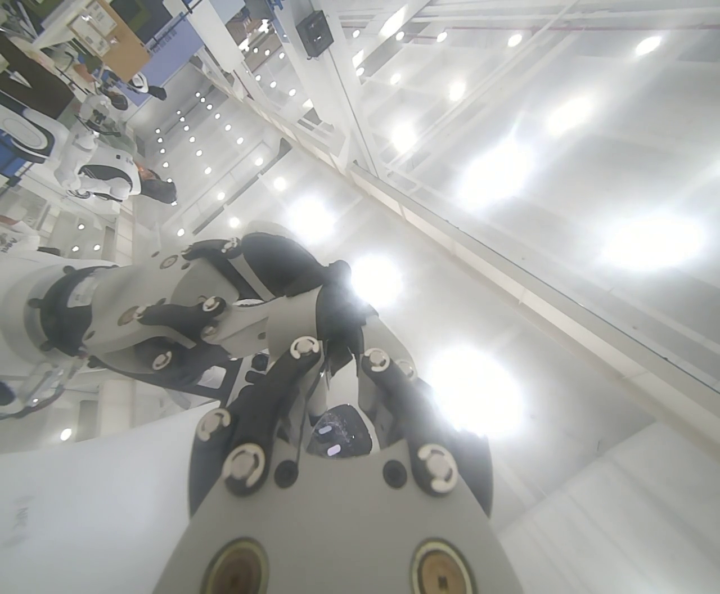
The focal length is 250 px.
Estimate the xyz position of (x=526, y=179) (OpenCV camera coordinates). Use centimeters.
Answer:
(303.5, -194.6, 422.1)

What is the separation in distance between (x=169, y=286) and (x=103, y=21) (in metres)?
2.15

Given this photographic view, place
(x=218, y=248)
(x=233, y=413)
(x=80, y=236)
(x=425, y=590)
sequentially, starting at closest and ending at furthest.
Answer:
1. (x=425, y=590)
2. (x=233, y=413)
3. (x=218, y=248)
4. (x=80, y=236)

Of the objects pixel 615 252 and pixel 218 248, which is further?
pixel 615 252

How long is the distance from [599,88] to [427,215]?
2.92 m

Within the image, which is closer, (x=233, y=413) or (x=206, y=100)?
(x=233, y=413)

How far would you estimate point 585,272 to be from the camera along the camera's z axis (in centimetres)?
381.6

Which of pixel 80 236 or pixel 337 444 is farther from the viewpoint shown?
pixel 80 236

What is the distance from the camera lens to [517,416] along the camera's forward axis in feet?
13.60

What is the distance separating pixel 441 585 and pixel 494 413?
5.28 m

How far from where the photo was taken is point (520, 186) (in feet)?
13.97

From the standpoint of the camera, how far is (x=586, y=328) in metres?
3.67

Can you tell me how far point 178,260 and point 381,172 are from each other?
6002mm

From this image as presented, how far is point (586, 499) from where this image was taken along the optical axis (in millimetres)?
3471

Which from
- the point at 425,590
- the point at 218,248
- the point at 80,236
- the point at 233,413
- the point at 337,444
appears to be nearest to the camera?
the point at 425,590

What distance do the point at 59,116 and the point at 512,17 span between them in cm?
661.5

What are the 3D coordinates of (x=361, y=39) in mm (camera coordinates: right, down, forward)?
(355, -5752, 5659)

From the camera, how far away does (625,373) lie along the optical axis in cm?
368.0

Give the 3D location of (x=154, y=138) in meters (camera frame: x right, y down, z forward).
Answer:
(-5.422, -4.428, 7.117)

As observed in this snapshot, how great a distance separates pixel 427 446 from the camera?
0.215ft

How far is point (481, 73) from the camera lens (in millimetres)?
4731

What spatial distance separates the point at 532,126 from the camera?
13.790 feet

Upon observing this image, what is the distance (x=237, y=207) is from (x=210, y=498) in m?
6.86
